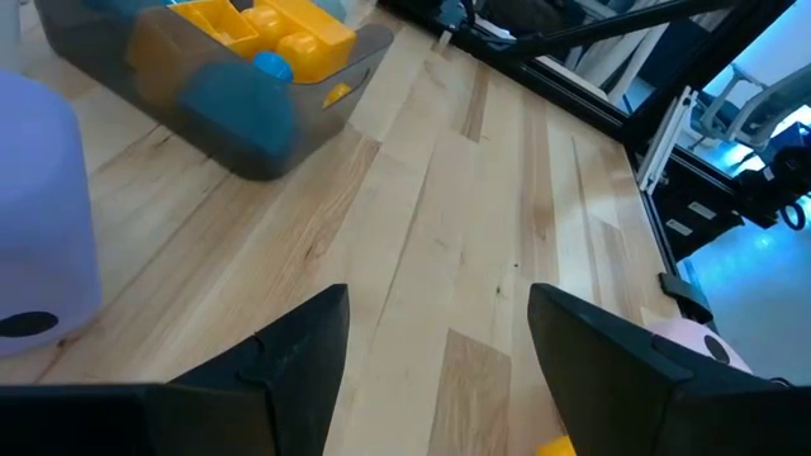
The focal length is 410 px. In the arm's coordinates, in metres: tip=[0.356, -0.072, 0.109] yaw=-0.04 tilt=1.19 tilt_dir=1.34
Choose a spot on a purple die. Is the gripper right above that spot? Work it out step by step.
Purple die: pixel (38, 253)
Where the gripper would land: (321, 444)
Offset right in the image: about -0.111 m
Offset up in the image: about 0.018 m
Image right, in the arm's axes = (cos(yaw), sin(yaw)) = (cos(-0.04), sin(-0.04)) = (0.999, -0.040)
Image up, in the arm's axes = (-sin(yaw), cos(yaw)) = (0.040, 0.999)
Move = offset right * image right + offset up * image up = -0.111 * (0.999, -0.040) + 0.018 * (0.040, 0.999) = (-0.110, 0.022) m
Goal = tip + move = (0.356, -0.072) + (-0.110, 0.022) = (0.246, -0.050) m
Length of the move = sqrt((-0.110)^2 + 0.022^2) = 0.112 m
Lined up (within 0.02 m)? 0.112 >= 0.02, so no
